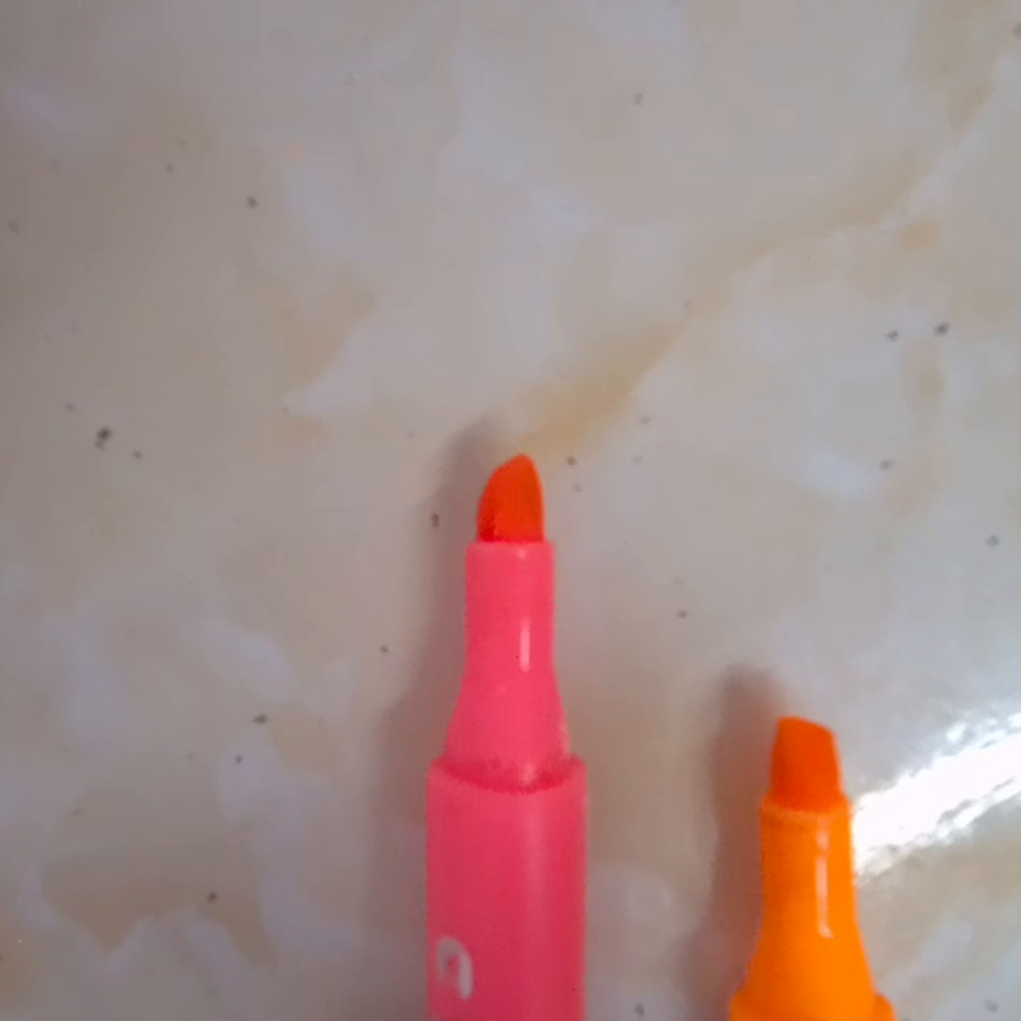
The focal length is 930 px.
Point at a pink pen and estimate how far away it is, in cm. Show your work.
Position in the image: (507, 777)
Endpoints: (429, 947), (583, 948)
Apparent size = sqrt((583 - 429)^2 + (948 - 947)^2) = 154 px
True size: about 1.4 cm
Distance from the camera = focal length * true size / apparent size = 930 * 1.4 / 154 = 8.5 cm
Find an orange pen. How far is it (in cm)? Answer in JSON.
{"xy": [812, 1020], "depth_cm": 8.4}
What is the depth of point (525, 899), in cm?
8.0
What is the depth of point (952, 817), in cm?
9.2
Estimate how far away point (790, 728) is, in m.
0.084
